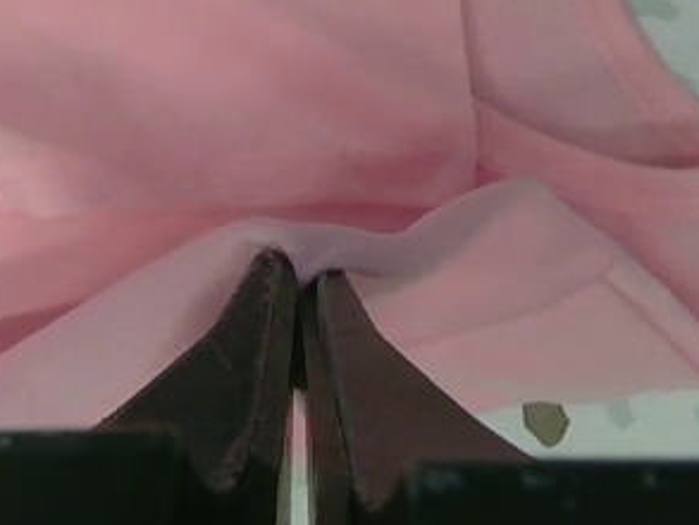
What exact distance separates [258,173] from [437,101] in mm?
52

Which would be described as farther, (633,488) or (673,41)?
(673,41)

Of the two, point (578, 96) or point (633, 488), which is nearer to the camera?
point (633, 488)

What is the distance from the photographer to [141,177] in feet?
0.841

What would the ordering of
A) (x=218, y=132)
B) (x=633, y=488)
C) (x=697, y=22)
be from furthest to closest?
(x=218, y=132) → (x=697, y=22) → (x=633, y=488)

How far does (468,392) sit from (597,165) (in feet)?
0.246

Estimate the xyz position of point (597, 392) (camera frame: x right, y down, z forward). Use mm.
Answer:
(68, 35, 266)

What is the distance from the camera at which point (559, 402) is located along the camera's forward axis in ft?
0.886

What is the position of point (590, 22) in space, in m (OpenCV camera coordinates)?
(0.060, -0.060, 0.232)

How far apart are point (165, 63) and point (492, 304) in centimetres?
10.6

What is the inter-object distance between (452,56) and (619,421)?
4.48 inches

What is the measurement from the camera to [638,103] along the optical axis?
23.9 cm

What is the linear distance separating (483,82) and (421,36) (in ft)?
0.065

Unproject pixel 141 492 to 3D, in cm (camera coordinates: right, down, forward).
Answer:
(-0.8, 0.9, 3.8)

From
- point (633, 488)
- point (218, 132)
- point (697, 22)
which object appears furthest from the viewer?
point (218, 132)

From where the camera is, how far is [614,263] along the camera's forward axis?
23.5 cm

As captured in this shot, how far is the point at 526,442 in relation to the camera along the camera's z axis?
0.278 meters

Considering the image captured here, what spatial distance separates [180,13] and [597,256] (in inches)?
4.85

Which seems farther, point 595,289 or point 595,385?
point 595,385

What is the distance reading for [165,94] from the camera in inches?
9.82

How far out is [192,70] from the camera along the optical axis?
24.6 centimetres

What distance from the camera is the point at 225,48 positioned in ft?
0.799

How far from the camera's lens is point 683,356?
25.2 cm
